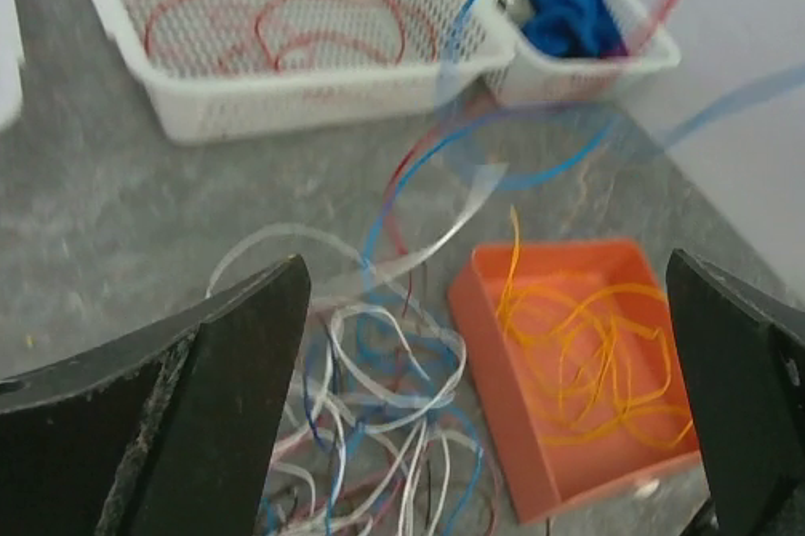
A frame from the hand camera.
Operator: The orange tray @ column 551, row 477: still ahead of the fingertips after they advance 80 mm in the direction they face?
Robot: No.
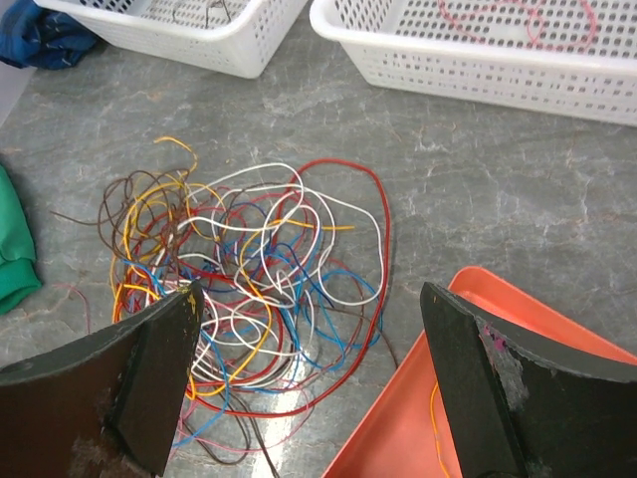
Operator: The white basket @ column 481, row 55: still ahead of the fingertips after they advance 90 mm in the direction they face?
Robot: Yes.
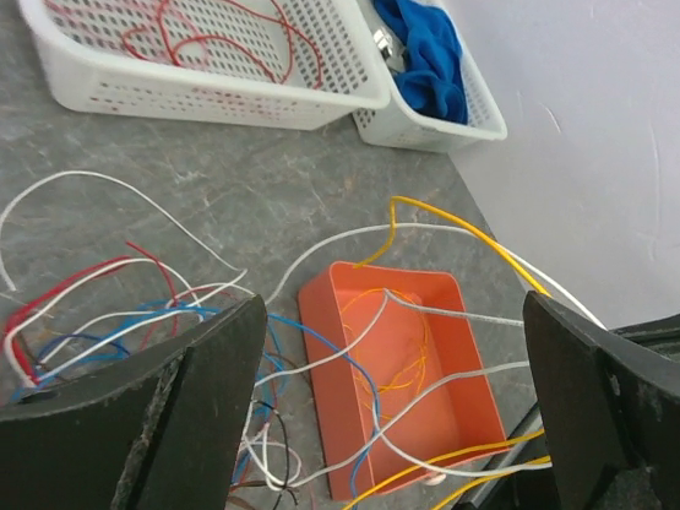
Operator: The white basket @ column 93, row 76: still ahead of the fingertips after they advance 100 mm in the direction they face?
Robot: Yes.
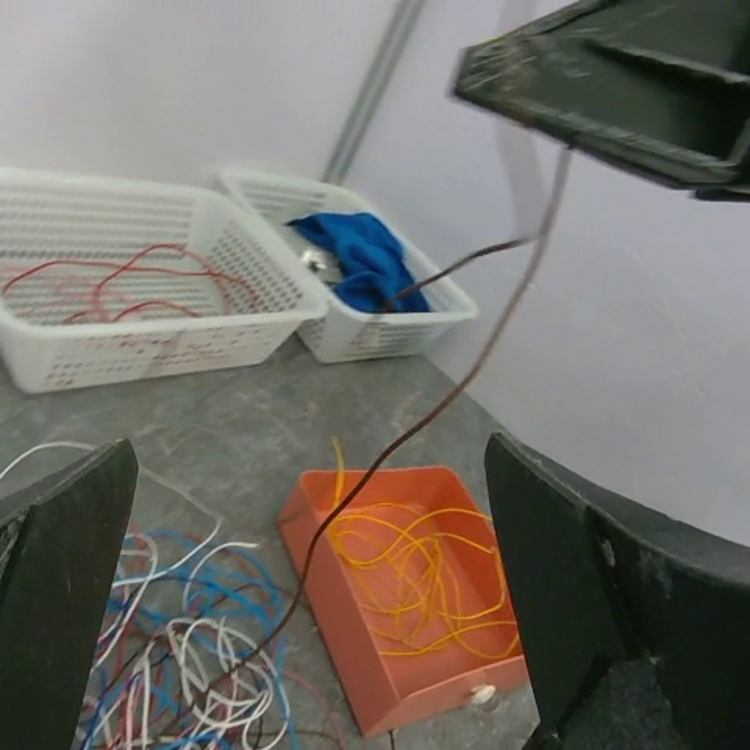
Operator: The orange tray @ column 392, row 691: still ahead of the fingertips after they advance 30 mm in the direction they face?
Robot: No.
